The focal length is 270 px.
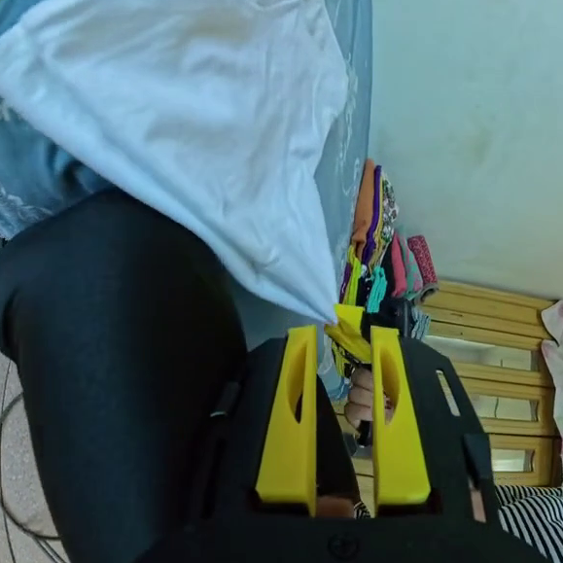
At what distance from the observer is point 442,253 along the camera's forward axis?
1.79 meters

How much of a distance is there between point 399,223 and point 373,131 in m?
0.69

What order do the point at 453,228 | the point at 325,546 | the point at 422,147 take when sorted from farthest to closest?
the point at 453,228, the point at 422,147, the point at 325,546

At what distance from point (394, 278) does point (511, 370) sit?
1296mm

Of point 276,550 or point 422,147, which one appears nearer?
point 276,550

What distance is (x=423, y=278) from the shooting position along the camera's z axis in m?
1.47

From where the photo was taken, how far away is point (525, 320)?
161.8cm

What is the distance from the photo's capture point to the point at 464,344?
1754mm

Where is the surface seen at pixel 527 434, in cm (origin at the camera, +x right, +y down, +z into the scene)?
(182.3, 108.2, 124.3)

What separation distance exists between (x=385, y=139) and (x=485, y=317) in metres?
1.57

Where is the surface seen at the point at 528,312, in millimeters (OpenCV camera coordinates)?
(2028, 159, 1640)

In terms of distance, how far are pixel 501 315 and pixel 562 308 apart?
683 mm

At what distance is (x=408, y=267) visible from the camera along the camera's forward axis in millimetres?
1495

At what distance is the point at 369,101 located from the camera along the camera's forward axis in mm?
1017

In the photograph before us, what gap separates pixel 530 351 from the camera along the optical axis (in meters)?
1.52

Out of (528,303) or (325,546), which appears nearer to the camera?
(325,546)

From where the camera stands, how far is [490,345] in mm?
1656

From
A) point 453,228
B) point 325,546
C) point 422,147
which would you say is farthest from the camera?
point 453,228

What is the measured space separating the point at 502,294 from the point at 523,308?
0.761ft

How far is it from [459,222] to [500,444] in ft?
5.42

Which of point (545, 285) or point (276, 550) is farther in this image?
point (545, 285)

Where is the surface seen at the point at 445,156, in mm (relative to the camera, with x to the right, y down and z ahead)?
(767, -669, 1143)

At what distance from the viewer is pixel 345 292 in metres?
0.99
